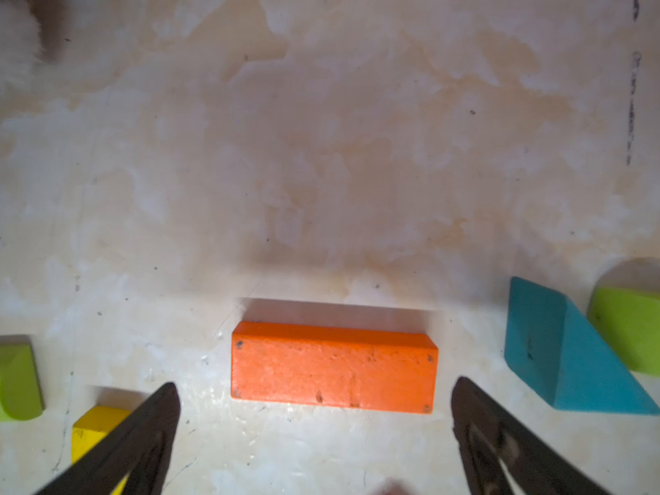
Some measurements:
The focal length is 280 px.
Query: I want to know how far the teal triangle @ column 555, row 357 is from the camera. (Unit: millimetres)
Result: About 107 mm
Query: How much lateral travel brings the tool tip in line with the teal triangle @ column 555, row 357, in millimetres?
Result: 95 mm right
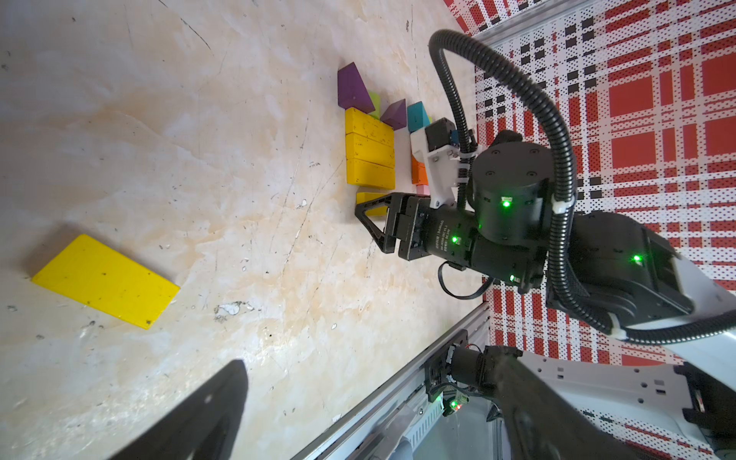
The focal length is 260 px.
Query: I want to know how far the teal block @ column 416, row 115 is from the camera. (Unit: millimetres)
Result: About 440 mm
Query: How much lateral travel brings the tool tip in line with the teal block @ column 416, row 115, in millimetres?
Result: 76 mm right
